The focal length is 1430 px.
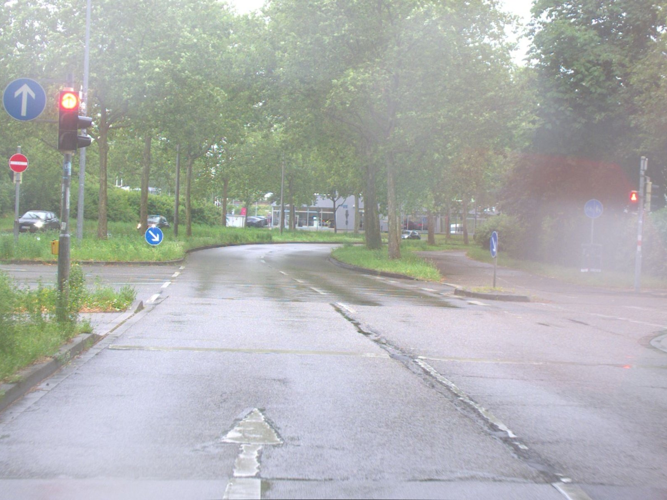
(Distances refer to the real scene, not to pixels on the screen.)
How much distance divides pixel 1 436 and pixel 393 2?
47.7m

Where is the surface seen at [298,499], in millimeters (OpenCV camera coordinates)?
(-192, 1354, 7799)

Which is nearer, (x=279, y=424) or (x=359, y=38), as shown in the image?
(x=279, y=424)

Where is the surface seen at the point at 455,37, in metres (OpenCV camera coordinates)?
(4.26, -7.38, 49.95)

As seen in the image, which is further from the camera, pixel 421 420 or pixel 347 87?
pixel 347 87

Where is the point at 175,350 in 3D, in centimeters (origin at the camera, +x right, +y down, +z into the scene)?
(-180, 114, 1626)

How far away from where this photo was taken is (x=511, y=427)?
1116 cm

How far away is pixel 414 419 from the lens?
11168 millimetres

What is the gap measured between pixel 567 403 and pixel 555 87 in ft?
145

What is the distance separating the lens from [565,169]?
194 feet

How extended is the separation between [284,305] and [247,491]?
1691 centimetres

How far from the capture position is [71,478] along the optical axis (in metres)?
8.34

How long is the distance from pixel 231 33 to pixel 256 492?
165ft

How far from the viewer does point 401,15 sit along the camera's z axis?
171ft

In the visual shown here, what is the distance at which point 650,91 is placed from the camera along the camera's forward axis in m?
55.6

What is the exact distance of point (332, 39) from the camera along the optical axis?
50966 mm

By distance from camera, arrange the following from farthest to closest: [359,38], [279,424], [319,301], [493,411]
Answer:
[359,38], [319,301], [493,411], [279,424]

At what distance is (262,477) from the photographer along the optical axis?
8.46m

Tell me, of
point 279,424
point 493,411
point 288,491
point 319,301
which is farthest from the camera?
point 319,301

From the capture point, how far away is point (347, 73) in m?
53.3

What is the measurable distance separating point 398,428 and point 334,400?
1475mm

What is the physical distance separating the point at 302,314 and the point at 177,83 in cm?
3058

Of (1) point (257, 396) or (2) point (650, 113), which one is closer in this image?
(1) point (257, 396)
